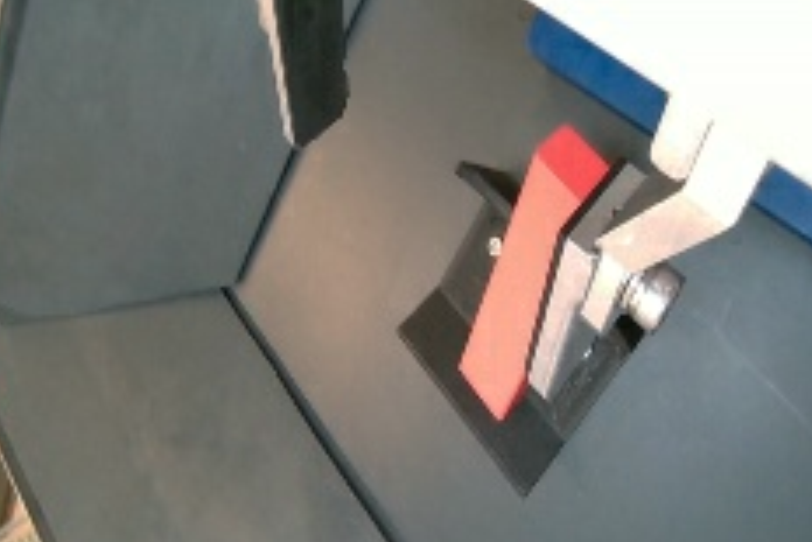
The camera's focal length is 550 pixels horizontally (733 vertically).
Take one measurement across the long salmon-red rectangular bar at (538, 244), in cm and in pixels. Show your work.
Actual size ≈ 14.8 cm
Opposite edges: (481, 396), (580, 138)
Size in pixels = √((580 − 481)² + (396 − 138)²) = 276 px
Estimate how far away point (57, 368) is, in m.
0.483
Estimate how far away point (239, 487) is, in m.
0.450
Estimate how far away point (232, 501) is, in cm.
44.5
